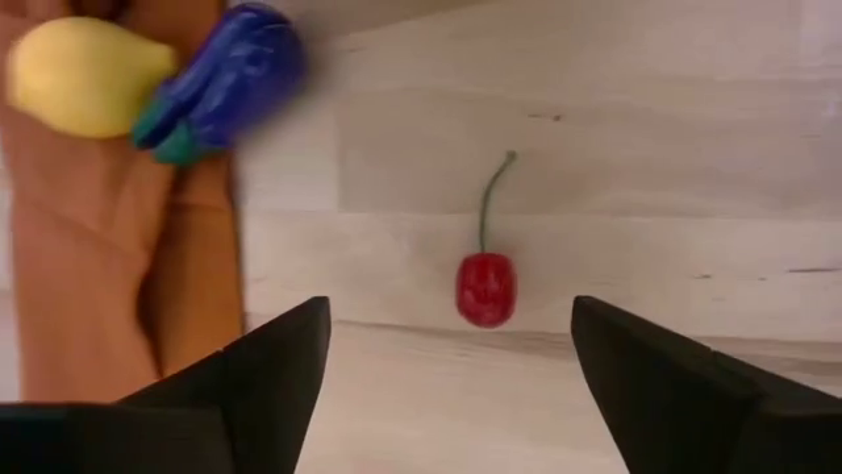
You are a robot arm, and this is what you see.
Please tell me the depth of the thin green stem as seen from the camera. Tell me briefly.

Somewhere near 15.9 centimeters.

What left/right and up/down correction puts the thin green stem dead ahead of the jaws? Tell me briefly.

2.4 centimeters right and 3.1 centimeters up, roughly.

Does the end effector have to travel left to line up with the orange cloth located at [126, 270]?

yes

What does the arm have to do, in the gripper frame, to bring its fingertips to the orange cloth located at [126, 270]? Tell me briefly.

It's 14.2 centimeters left, 2.3 centimeters down and 7.8 centimeters forward.

